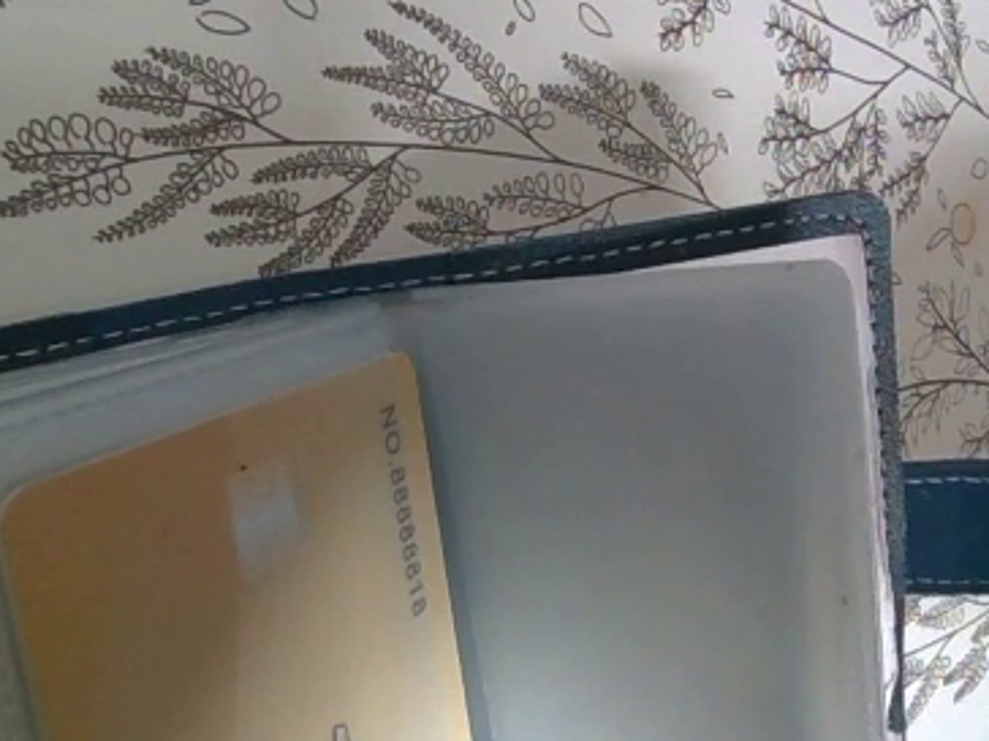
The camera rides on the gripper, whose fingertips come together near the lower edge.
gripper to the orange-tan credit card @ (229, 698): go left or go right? left
